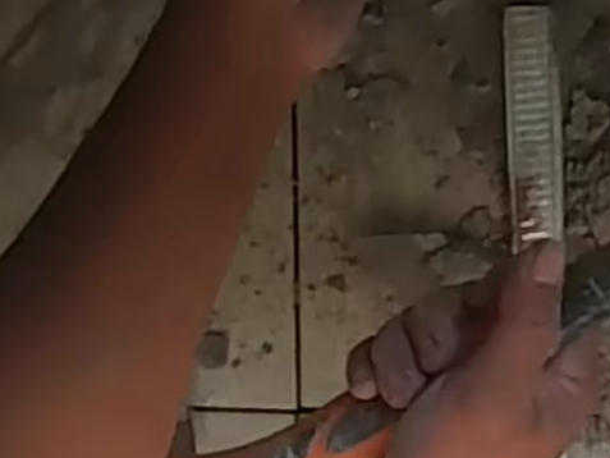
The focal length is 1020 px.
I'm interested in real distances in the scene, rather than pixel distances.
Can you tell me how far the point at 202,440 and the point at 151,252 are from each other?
0.862ft

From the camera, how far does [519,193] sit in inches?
20.01

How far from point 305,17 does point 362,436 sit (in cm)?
16.0

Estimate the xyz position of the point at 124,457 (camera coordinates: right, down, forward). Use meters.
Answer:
(-0.055, 0.070, 0.316)

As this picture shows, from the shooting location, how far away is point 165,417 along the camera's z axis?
0.332 metres

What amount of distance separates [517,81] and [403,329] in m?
0.178

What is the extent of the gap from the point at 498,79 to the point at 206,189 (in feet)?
0.747

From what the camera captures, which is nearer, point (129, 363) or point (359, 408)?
point (129, 363)

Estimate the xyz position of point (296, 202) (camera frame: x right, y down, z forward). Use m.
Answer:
(-0.004, -0.014, 0.548)

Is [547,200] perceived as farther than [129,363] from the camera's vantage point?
Yes

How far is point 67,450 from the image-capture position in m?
0.299

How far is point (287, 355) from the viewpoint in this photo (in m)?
0.559

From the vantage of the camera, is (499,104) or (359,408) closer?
(359,408)

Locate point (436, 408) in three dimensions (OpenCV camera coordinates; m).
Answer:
(0.045, 0.061, 0.345)

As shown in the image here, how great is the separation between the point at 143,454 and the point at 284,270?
0.240 meters

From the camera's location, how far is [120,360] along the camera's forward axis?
314 mm

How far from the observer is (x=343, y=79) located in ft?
1.744

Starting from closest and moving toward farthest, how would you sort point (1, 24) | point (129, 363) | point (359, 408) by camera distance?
point (129, 363) < point (359, 408) < point (1, 24)

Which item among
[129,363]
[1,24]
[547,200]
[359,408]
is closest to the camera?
[129,363]

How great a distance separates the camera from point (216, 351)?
565 millimetres

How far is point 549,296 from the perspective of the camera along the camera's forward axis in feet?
1.128

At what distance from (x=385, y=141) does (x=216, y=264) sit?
0.205 meters

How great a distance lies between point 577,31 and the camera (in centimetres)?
50.3
